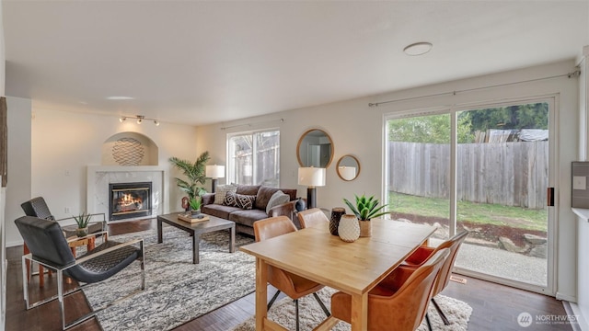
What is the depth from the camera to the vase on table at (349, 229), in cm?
198.5
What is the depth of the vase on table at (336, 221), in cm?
215.0
